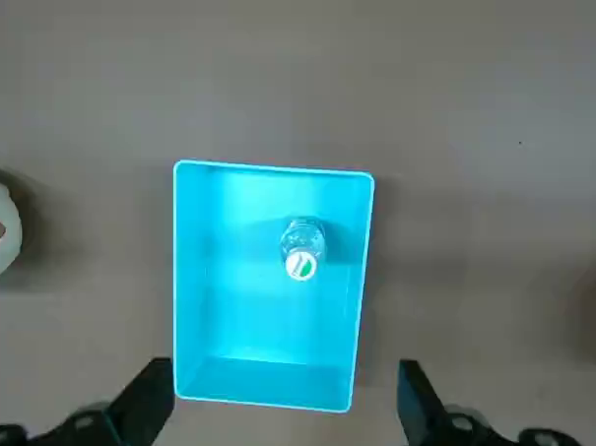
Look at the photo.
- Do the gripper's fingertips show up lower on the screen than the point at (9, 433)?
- No
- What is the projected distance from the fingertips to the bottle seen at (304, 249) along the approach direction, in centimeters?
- Approximately 26.7cm
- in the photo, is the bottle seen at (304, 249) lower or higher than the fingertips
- Higher
